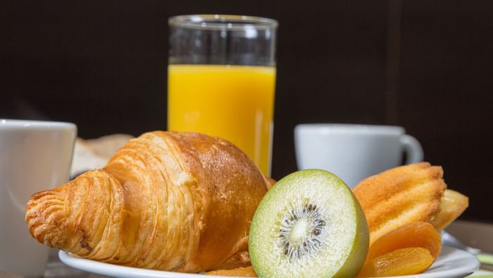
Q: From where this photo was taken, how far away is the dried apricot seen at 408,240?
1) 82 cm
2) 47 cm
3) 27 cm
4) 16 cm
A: 2)
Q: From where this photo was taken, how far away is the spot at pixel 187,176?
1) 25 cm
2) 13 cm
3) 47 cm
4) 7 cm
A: 3)
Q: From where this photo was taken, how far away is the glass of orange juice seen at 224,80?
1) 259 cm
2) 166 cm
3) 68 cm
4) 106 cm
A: 3)
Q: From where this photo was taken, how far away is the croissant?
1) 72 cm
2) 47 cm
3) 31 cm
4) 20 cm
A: 2)
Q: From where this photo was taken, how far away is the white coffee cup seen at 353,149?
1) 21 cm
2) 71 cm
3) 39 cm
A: 2)
